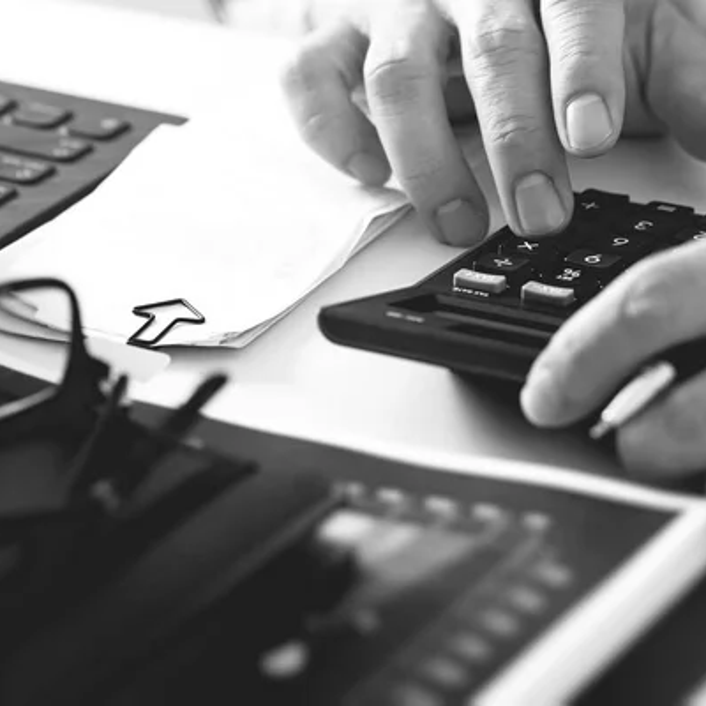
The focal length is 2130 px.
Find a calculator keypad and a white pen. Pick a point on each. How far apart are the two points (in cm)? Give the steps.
Calculator keypad: at (581, 253), depth ≈ 55.2 cm
White pen: at (634, 398), depth ≈ 47.1 cm
Gap across the image ≈ 3.6 cm
Depth gap = 55.2 - 47.1 = 8.1 cm
Straight-line distance = √(gap across the image² + depth gap²) = √(3.6² + 8.1²) = 8.9 cm
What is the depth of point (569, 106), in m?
0.572
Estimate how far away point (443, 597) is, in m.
0.425
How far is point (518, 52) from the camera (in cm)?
59.7
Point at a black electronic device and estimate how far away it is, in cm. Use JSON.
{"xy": [514, 288], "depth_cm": 53.7}
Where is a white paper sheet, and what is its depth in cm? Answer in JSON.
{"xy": [205, 232], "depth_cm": 61.7}
